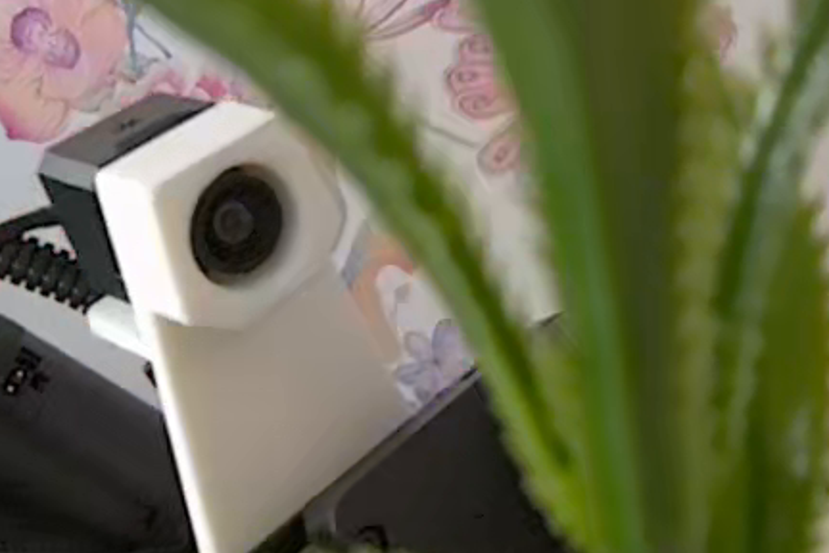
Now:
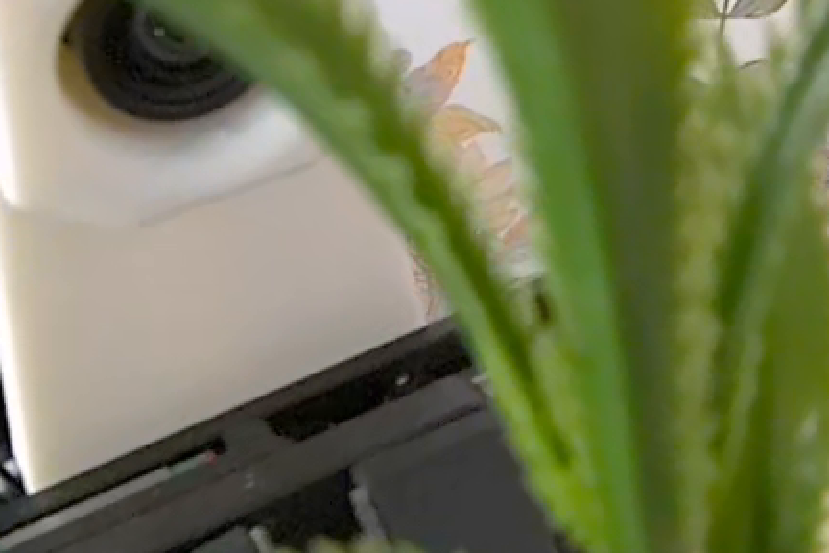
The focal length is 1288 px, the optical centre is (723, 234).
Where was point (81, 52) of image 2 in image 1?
moved
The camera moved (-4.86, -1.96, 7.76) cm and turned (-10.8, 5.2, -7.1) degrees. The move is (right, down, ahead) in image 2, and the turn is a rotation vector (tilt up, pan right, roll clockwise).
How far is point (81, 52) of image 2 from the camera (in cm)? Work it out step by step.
Same point in image 1: it moved, so can't triangulate
Estimated depth ≈ 11.2 cm
